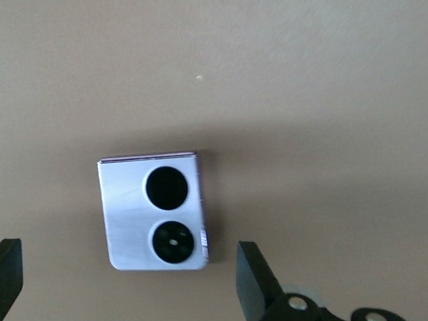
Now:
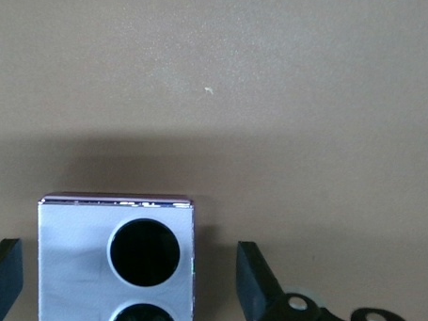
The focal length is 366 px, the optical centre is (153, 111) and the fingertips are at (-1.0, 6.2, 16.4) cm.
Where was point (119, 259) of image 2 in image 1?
[152, 193]
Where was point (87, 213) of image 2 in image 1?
[128, 166]
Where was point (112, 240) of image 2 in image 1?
[146, 182]
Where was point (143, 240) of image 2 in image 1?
[165, 180]
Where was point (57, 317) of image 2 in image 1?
[118, 234]
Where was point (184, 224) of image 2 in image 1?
[190, 167]
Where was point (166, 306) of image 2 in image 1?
[184, 222]
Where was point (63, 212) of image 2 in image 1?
[113, 167]
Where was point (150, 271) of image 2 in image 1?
[172, 200]
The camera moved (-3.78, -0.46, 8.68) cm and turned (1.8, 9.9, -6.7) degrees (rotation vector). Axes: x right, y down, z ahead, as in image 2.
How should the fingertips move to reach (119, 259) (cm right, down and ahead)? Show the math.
Match in image 1: (152, 193)
Lens distortion: small
With the camera's turn undone = (152, 193) rotated by (-1.8, -9.9, 6.7) degrees = (77, 202)
Parallax in y = 202 - 259 = -57 px
Pixels from centre = 202 - 111 = 91 px
Depth = (focal length * move down - pixels from centre * move ahead) / parallax = (366 * (-0.46) - 91 * 8.68) / (-57) = (-168.36 - 789.88) / (-57) = -958.24 / (-57) = 16.8 cm
Right of the camera = (x - centre x) * depth / focal length = (119 - 153) * 16.8 / 366 = -1.6 cm
Down from the camera = (y - centre y) * depth / focal length = (259 - 111) * 16.8 / 366 = 6.8 cm
From the fingertips = (right, down, depth) - fingertips = (-1.6, 6.8, 16.8) - (-1.0, 6.2, 16.4) = (-0.6, 0.6, 0.4) cm
Between the fingers? yes
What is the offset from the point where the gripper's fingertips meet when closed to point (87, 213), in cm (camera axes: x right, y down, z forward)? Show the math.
Match in image 1: (128, 166)
Lens distortion: small
With the camera's turn undone = (128, 166) rotated by (-1.8, -9.9, 6.7) degrees = (56, 172)
Parallax in y = 172 - 213 = -41 px
Pixels from centre = 172 - 111 = 61 px
Depth = (focal length * move down - pixels from centre * move ahead) / parallax = (366 * (-0.46) - 61 * 8.68) / (-41) = (-168.36 - 529.48) / (-41) = -697.84 / (-41) = 17.0 cm
Right of the camera = (x - centre x) * depth / focal length = (87 - 153) * 17.0 / 366 = -3.1 cm
Down from the camera = (y - centre y) * depth / focal length = (213 - 111) * 17.0 / 366 = 4.7 cm
From the fingertips = (right, down, depth) - fingertips = (-3.1, 4.7, 17.0) - (-1.0, 6.2, 16.4) = (-2.1, -1.5, 0.6) cm
Between the fingers? maybe
